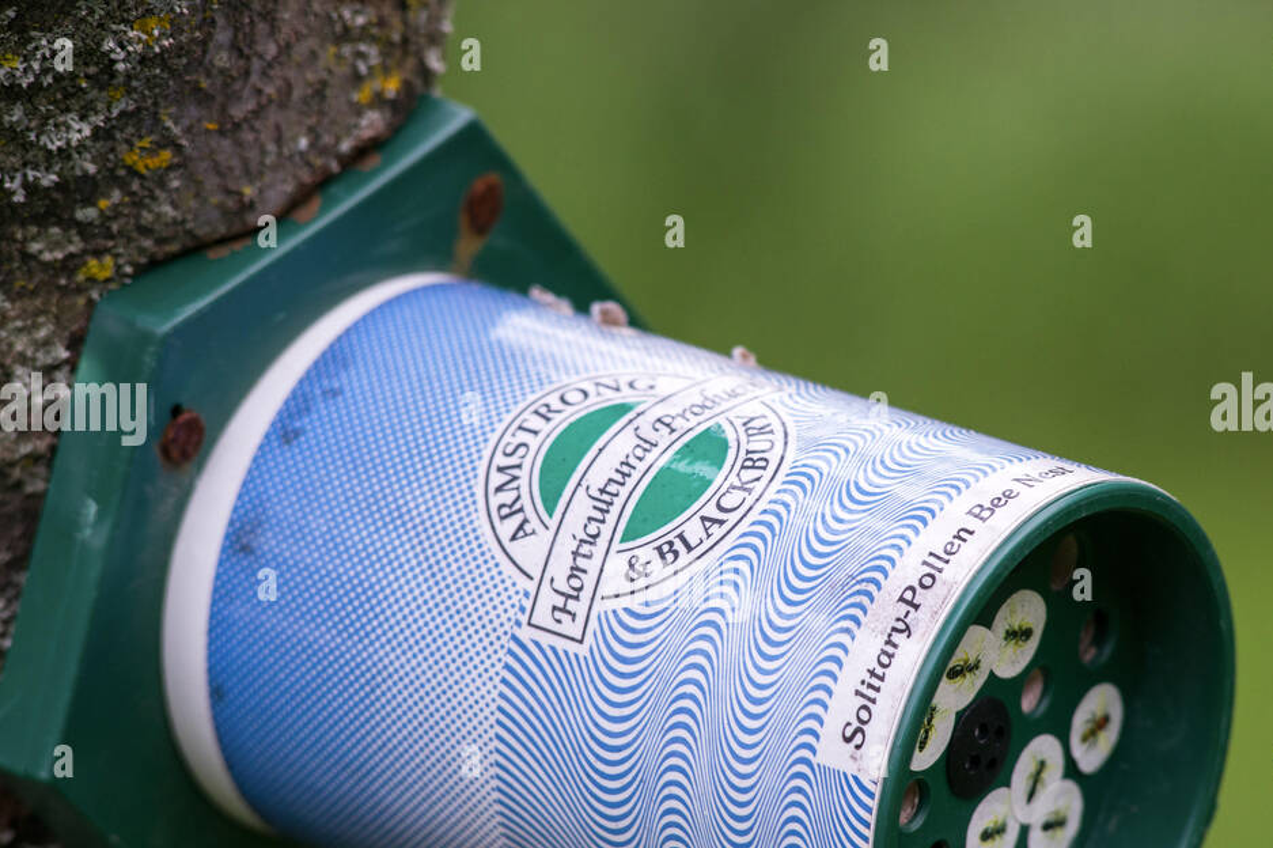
[request] What's the depth of the green plastic mounting bracket in this frame (m)? Just the number.
[reply] 0.538
